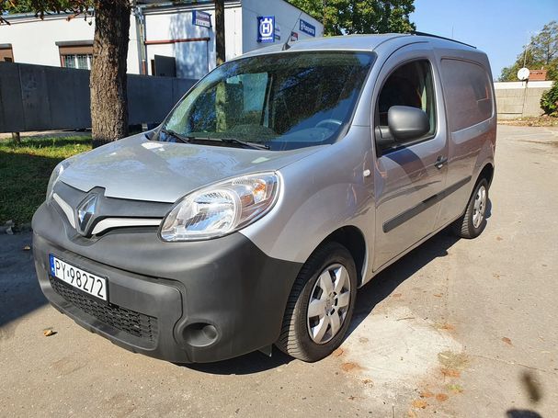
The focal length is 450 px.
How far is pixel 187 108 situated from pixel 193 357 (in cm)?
208

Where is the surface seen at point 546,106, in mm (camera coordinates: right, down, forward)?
(15940, -6135, 26938)

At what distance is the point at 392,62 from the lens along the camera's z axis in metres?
3.15

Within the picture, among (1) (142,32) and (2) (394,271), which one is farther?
(1) (142,32)

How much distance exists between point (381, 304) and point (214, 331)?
176 cm

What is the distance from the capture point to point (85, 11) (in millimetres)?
6402

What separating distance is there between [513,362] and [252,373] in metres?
1.62

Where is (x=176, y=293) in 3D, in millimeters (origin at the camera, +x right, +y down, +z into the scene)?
(-474, 390, 2082)

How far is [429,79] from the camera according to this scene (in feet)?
12.1

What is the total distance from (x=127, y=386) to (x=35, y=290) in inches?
65.5

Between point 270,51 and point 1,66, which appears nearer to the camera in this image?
point 270,51

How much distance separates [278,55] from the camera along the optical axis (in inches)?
139

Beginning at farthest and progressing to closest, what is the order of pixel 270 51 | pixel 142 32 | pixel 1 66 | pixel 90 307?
pixel 142 32 → pixel 1 66 → pixel 270 51 → pixel 90 307

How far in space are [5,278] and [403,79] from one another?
3.69m

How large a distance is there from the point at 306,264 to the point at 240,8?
52.3 ft

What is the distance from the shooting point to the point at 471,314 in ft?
11.2

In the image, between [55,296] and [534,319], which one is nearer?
[55,296]

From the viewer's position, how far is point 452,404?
2414 mm

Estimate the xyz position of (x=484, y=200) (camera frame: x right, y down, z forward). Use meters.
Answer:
(2.36, -0.09, 5.18)

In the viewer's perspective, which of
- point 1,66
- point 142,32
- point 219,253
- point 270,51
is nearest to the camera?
point 219,253

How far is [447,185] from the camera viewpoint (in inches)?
152

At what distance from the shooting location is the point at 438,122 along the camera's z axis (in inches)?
146

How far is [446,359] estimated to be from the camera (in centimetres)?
282
